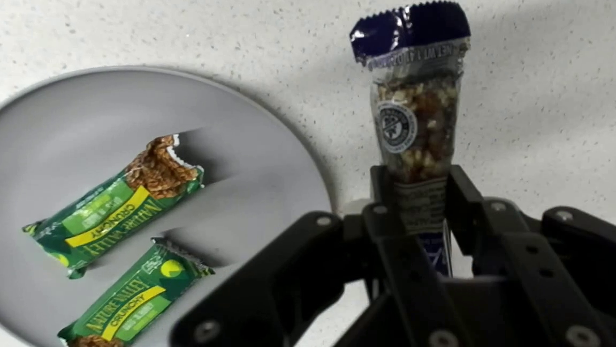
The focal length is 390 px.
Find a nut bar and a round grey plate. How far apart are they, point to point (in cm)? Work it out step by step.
Nut bar: pixel (129, 200), depth ≈ 26.1 cm
Round grey plate: pixel (79, 123), depth ≈ 26.3 cm
Difference in the image plane ≈ 6.2 cm
Depth difference = 26.3 - 26.1 = 0.2 cm
Distance = sqrt(difference in the image plane^2 + depth difference^2) = sqrt(6.2^2 + 0.2^2) = 6.2 cm
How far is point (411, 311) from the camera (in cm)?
7.6
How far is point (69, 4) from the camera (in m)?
0.239
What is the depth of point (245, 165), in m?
0.295
